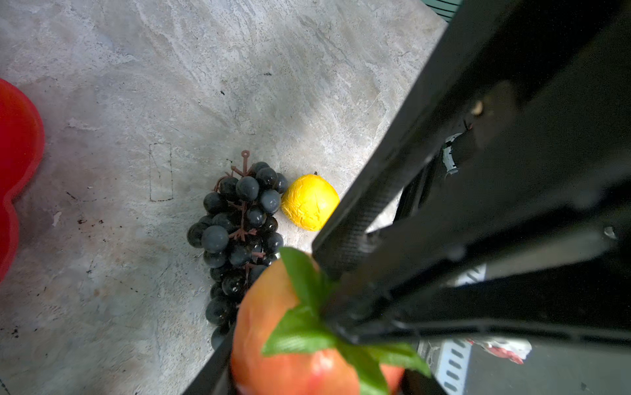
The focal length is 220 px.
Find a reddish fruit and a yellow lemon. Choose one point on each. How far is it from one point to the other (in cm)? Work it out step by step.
Reddish fruit: pixel (314, 373), depth ≈ 5.4 cm
Yellow lemon: pixel (310, 202), depth ≈ 19.6 cm
Gap across the image ≈ 3.9 cm
Depth gap = 19.6 - 5.4 = 14.2 cm
Distance = √(gap across the image² + depth gap²) = √(3.9² + 14.2²) = 14.7 cm
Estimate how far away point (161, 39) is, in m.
0.240
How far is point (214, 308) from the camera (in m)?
0.157
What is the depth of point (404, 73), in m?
0.335
